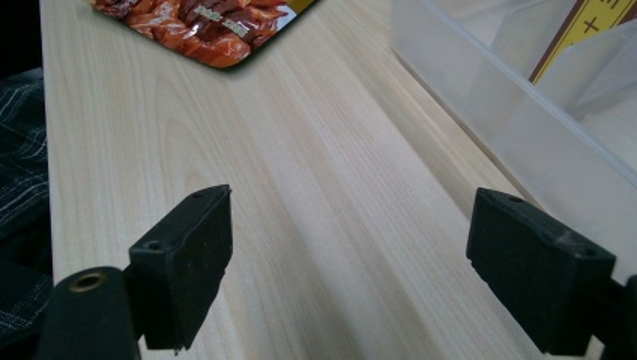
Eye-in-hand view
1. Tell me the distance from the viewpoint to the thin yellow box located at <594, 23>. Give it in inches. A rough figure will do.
about 5 inches
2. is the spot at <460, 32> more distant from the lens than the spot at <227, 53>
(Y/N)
N
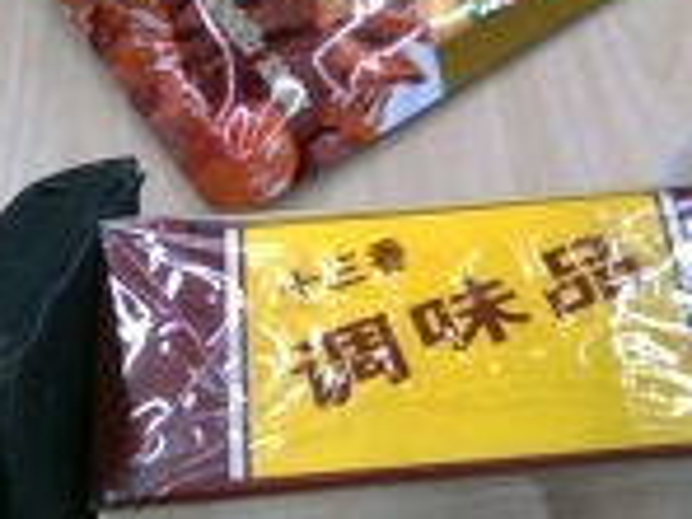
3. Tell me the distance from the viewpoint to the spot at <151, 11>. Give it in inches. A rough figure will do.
about 11 inches
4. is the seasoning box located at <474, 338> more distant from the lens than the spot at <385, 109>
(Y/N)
N
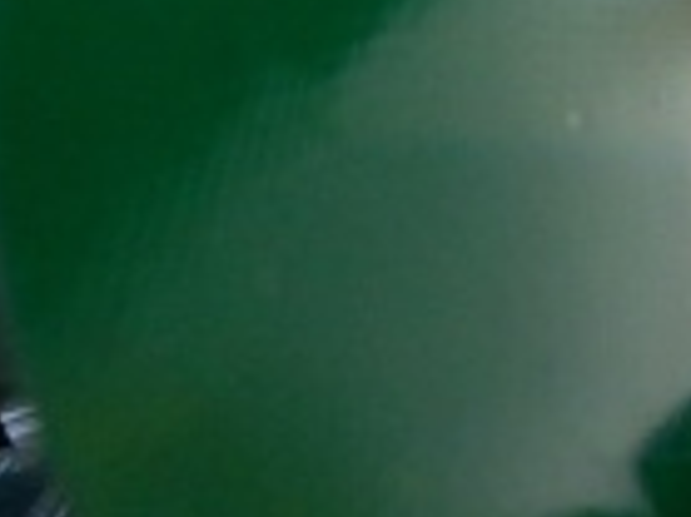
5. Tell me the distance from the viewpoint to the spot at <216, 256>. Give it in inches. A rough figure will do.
about 2 inches
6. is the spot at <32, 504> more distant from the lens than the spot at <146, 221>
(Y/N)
Y
